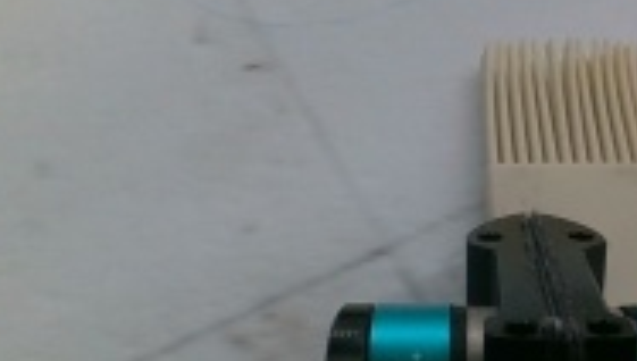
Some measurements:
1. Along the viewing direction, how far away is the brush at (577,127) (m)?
0.117 m
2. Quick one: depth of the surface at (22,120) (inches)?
5.8 in
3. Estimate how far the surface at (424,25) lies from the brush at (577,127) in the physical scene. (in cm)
4.5 cm
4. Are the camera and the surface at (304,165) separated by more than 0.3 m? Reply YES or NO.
NO
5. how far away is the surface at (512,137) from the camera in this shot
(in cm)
12.1 cm
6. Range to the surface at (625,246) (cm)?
9.9 cm
